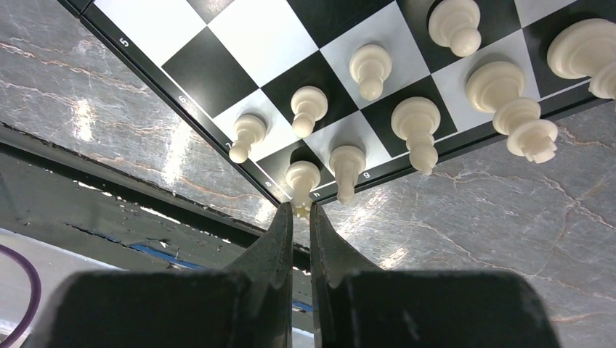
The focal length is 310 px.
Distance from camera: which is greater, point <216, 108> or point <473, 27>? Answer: point <216, 108>
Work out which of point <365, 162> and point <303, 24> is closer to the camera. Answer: point <303, 24>
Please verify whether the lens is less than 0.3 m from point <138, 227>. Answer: yes
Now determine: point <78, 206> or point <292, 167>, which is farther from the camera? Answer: point <78, 206>
